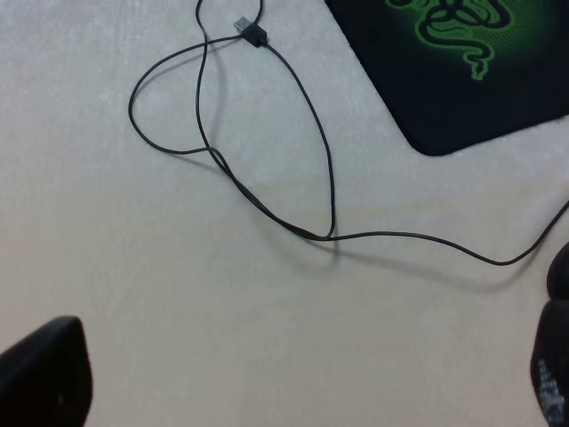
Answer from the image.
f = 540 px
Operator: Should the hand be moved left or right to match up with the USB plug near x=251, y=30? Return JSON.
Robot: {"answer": "left"}
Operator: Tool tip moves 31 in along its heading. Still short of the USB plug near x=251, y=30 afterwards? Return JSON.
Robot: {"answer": false}
